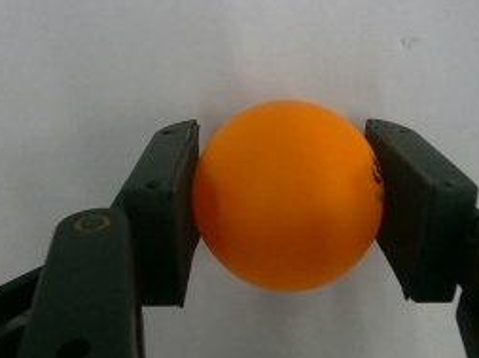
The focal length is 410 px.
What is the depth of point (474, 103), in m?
0.108
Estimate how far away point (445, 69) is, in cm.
10.7
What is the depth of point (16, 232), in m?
0.110
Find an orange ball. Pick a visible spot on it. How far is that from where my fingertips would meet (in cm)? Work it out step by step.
Where the fingertips would meet: at (285, 186), depth ≈ 11.2 cm
Orange ball: at (288, 192), depth ≈ 7.7 cm
Forward = object depth - fingertip depth = 7.7 - 11.2 = -3.5 cm
Right of the fingertips ≈ -0.2 cm
Down from the fingertips ≈ -0.1 cm
Distance = √(forward² + right² + down²) = √((-3.5)² + (-0.2)² + (-0.1)²) = 3.5 cm
